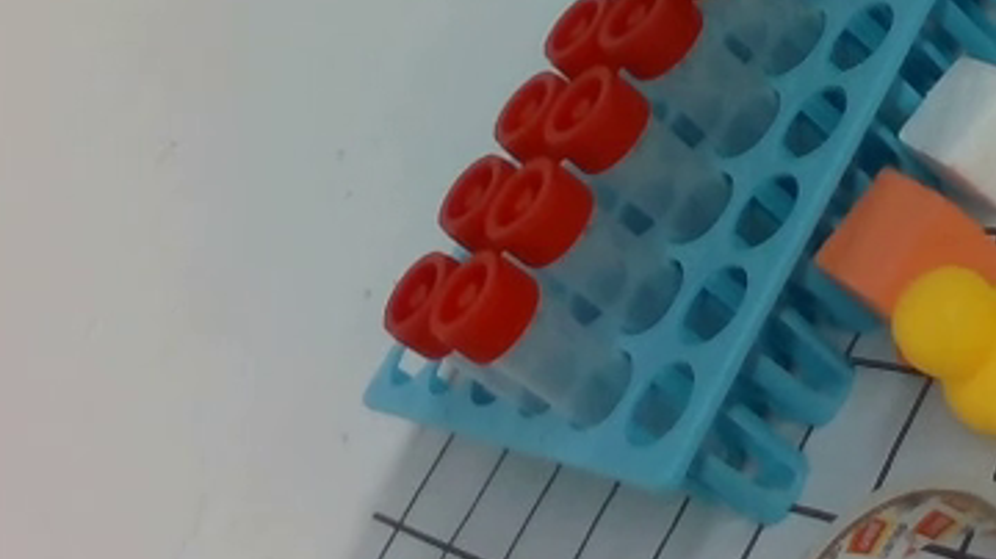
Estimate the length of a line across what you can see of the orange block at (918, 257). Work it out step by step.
Actual size ≈ 3.5 cm
Opposite edges: (878, 310), (958, 208)
Apparent size = √((958 − 878)² + (310 − 208)²) = 130 px
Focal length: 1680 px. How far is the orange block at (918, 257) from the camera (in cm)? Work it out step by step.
Depth = focal length × actual size / apparent size = 1680 × 3.5 / 130 = 45.2 cm
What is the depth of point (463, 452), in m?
0.639
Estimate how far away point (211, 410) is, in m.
0.626
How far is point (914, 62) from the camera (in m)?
0.519
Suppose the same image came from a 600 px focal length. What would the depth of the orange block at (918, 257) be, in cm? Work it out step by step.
Depth = focal length × actual size / apparent size = 600 × 3.5 / 130 = 16.2 cm
